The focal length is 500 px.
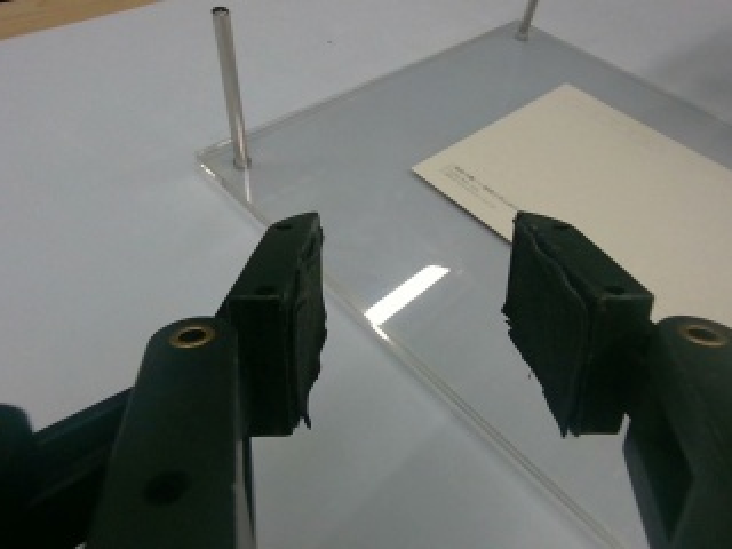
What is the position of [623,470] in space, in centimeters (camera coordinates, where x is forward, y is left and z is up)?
(14.6, -7.8, -5.9)

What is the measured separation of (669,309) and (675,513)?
14.5 cm

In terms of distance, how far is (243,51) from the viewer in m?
0.296

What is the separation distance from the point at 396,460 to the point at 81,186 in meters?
0.173

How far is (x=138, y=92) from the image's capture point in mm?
261

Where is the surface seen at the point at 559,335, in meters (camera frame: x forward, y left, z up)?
(0.087, -0.034, -0.011)

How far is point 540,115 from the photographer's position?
0.884 ft

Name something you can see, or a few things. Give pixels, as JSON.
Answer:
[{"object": "clear plate", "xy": [357, 186]}]

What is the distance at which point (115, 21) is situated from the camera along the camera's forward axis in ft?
1.014

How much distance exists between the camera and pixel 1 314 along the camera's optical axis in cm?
17.1

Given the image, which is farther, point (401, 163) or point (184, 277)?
point (401, 163)

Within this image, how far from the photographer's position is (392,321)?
177 millimetres

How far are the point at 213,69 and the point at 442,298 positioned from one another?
0.634ft

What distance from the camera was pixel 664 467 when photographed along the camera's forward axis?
6.8cm

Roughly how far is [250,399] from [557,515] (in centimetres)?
10.4

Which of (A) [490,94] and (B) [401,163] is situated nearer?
(B) [401,163]

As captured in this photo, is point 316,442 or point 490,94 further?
point 490,94

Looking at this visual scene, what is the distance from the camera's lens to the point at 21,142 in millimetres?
230
